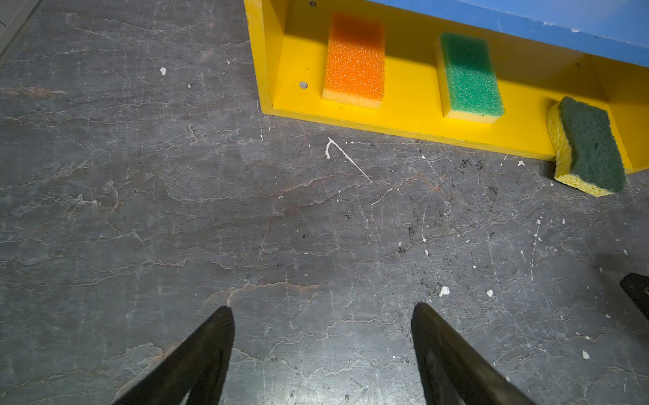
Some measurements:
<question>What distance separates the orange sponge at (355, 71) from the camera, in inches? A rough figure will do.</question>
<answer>10 in</answer>
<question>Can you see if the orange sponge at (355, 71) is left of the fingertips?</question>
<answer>no</answer>
